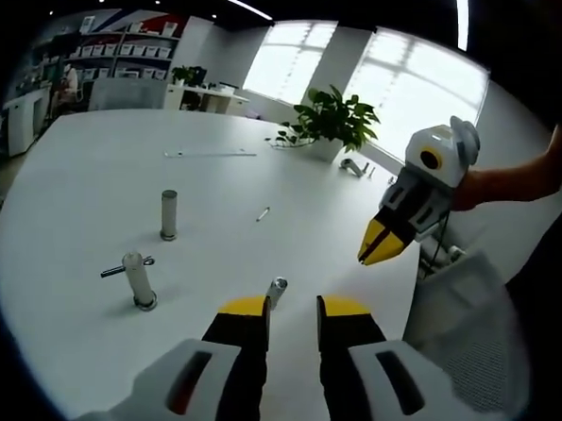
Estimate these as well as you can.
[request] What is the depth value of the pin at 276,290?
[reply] Somewhere near 164 mm.
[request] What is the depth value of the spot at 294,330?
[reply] Somewhere near 192 mm.
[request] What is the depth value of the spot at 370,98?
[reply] Somewhere near 2172 mm.
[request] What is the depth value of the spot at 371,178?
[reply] Somewhere near 1044 mm.
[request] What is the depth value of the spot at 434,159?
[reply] Somewhere near 153 mm.
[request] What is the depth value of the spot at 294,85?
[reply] Somewhere near 2935 mm.
